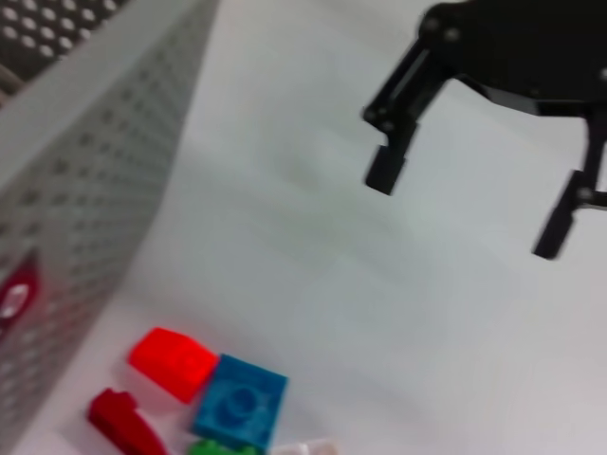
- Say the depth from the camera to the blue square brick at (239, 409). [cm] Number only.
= 23.4
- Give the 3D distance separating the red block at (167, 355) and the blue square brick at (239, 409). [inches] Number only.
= 1.4
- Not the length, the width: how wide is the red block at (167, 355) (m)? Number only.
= 0.022
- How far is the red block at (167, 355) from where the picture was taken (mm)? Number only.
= 233
